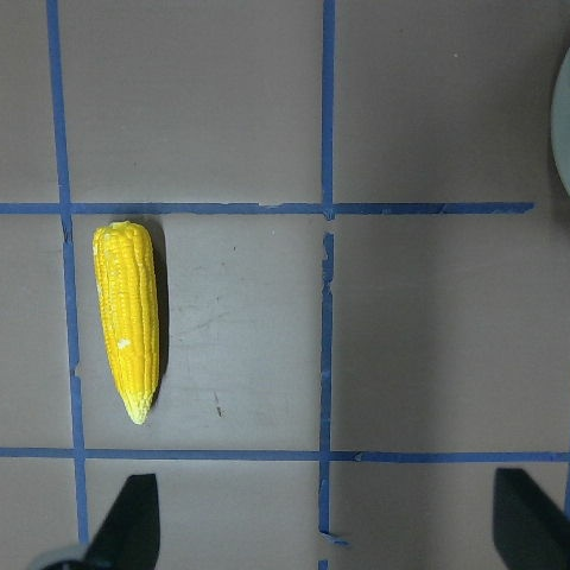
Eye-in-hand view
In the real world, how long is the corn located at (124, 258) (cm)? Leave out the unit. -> 19
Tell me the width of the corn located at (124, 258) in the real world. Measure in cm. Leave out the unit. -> 5
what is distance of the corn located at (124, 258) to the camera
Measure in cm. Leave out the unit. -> 47
